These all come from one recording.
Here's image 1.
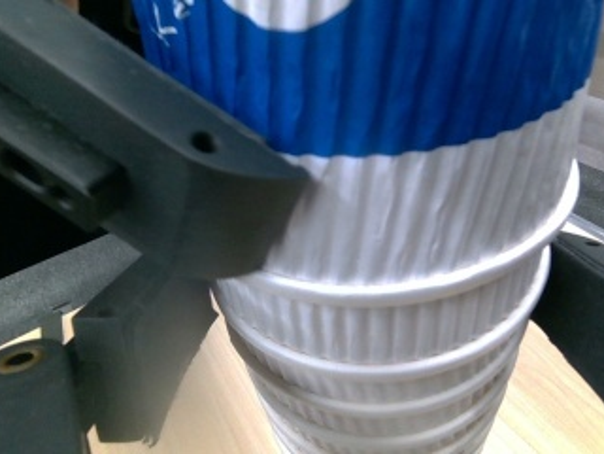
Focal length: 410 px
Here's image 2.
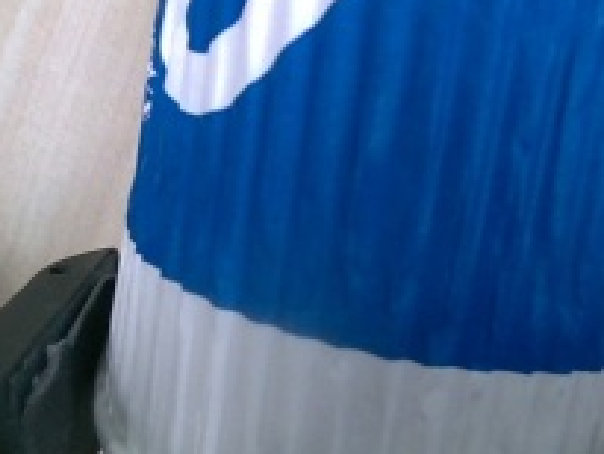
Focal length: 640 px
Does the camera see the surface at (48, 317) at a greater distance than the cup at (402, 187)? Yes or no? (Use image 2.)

Yes

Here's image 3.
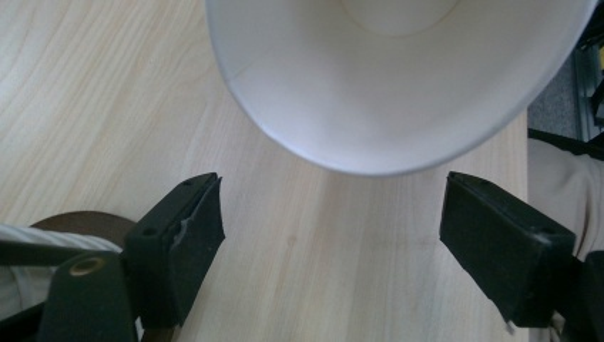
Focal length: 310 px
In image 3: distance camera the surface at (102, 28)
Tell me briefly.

The surface at (102, 28) sits 8.9in from the camera.

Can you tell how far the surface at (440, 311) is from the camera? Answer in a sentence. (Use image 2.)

The distance between the lens and the surface at (440, 311) is 2.1in.

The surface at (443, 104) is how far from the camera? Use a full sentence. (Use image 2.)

The camera's distance to the surface at (443, 104) comes out to 2.0in.

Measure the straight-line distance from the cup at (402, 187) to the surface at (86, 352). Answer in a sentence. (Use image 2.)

A straight line from the cup at (402, 187) to the surface at (86, 352) would be 1.9in long.

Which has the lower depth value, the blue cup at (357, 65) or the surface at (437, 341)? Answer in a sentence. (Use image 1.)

Comparing the blue cup at (357, 65) and the surface at (437, 341), the smaller distance from the camera belongs to the blue cup at (357, 65).

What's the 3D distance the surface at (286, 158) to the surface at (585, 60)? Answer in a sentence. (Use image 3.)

Measured in 3D, the distance from the surface at (286, 158) to the surface at (585, 60) is 54.1in.

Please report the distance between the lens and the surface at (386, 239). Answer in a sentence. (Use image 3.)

Relative to the camera, the surface at (386, 239) sits at a depth of 7.6in.

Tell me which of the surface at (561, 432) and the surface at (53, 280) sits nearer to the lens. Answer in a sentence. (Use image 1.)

Of the surface at (561, 432) and the surface at (53, 280), nearest the camera position is the surface at (561, 432).

